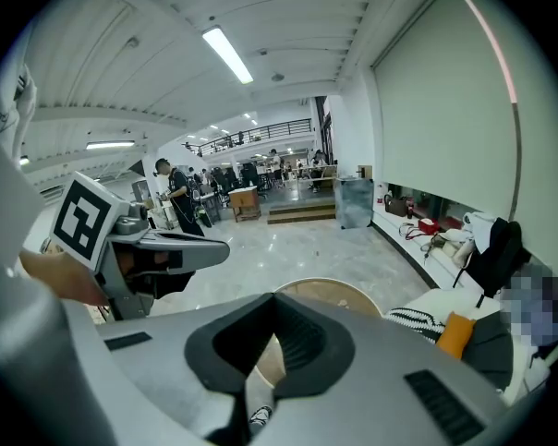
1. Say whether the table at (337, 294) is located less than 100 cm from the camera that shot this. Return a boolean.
true
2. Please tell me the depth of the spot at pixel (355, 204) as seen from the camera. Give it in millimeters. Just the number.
2015
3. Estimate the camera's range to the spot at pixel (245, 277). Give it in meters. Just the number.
1.489
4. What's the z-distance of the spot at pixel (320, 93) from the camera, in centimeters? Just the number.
229.9
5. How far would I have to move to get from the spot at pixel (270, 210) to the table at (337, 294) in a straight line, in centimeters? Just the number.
261.7
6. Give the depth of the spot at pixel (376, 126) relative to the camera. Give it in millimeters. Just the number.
1534
